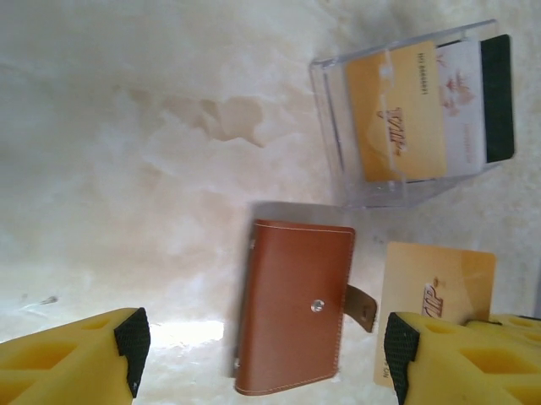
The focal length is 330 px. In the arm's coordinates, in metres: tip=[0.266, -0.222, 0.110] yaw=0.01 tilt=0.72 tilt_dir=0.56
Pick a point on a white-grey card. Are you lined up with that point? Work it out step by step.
White-grey card: at (463, 101)
Spot straight below the gripper: (154, 254)
Gap right in the picture ≈ 0.179 m
Gap up in the picture ≈ 0.089 m
Picture right, in the arm's axes = (cos(yaw), sin(yaw)) = (cos(0.01), sin(0.01)) = (1.000, 0.010)
Picture up, in the arm's axes = (-sin(yaw), cos(yaw)) = (-0.010, 1.000)
Move = gap right × picture right + gap up × picture up = 0.179 × (1.000, 0.010) + 0.089 × (-0.010, 1.000) = (0.178, 0.091) m
Goal = tip + move = (0.266, -0.222) + (0.178, 0.091) = (0.444, -0.131) m
Distance to move = √(0.178² + 0.091²) = 0.200 m
Lined up (within 0.02 m)? 0.200 ≥ 0.02, so no
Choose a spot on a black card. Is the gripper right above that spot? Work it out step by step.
Black card: at (500, 97)
Spot straight below the gripper: (154, 254)
Gap right in the picture ≈ 0.215 m
Gap up in the picture ≈ 0.096 m
Picture right, in the arm's axes = (cos(yaw), sin(yaw)) = (cos(0.01), sin(0.01)) = (1.000, 0.010)
Picture up, in the arm's axes = (-sin(yaw), cos(yaw)) = (-0.010, 1.000)
Move = gap right × picture right + gap up × picture up = 0.215 × (1.000, 0.010) + 0.096 × (-0.010, 1.000) = (0.214, 0.098) m
Goal = tip + move = (0.266, -0.222) + (0.214, 0.098) = (0.480, -0.124) m
Distance to move = √(0.214² + 0.098²) = 0.235 m
Lined up (within 0.02 m)? 0.235 ≥ 0.02, so no
